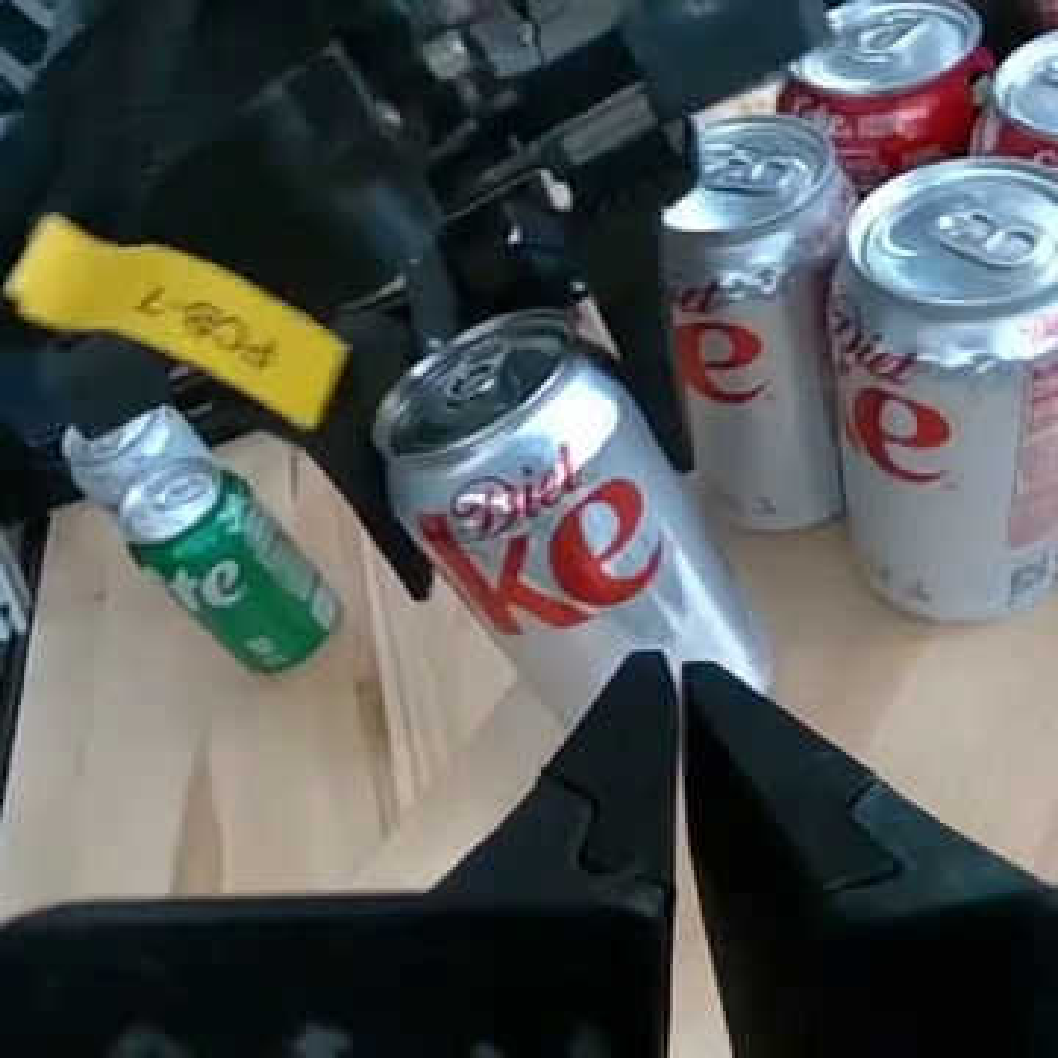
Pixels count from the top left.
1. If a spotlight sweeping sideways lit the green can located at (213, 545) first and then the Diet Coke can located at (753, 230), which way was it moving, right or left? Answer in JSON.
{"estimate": "right"}
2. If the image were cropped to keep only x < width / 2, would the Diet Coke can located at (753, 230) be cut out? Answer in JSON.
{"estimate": "yes"}
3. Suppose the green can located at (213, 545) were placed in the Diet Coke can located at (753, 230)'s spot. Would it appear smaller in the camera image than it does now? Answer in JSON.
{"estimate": "no"}
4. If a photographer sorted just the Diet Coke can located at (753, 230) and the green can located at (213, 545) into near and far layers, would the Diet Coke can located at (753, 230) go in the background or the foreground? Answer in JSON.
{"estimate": "the foreground"}
